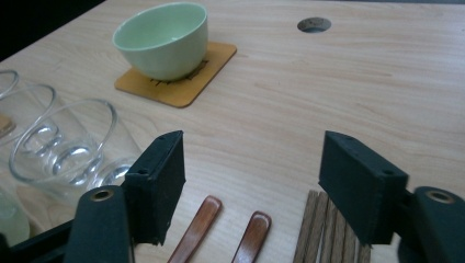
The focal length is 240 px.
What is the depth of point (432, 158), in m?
0.195
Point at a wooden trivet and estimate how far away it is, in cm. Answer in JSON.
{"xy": [177, 93], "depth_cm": 30.3}
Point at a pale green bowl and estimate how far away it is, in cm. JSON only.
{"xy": [150, 38], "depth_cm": 34.5}
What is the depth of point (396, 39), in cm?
30.4
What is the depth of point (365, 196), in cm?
7.3
